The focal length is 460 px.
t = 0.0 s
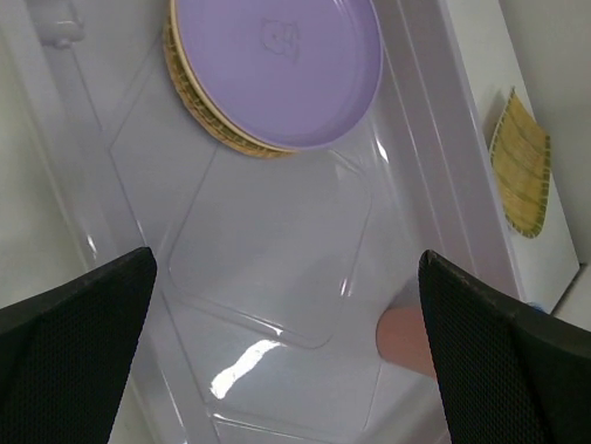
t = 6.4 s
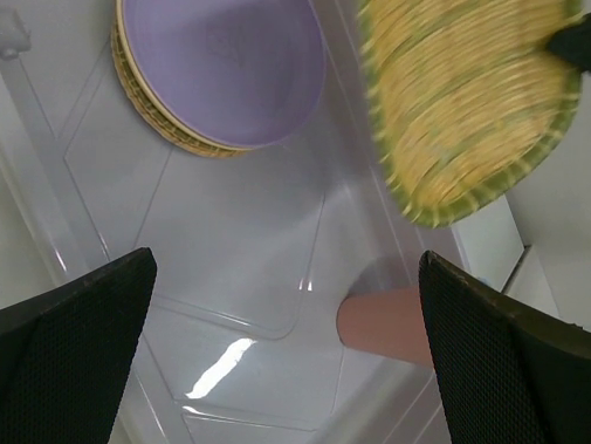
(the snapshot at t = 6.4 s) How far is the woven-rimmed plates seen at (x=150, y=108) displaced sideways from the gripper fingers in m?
About 0.117 m left.
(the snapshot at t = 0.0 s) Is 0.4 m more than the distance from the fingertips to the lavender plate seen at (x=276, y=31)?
yep
